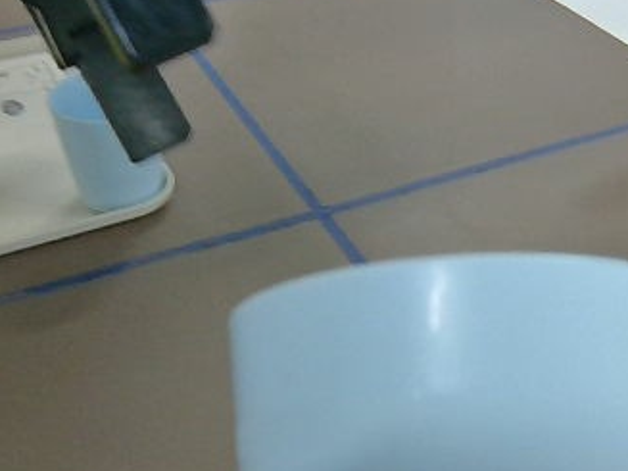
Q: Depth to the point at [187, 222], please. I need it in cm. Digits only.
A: 64.1
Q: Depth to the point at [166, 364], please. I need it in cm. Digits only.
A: 53.0
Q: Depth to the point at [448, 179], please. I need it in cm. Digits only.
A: 68.0
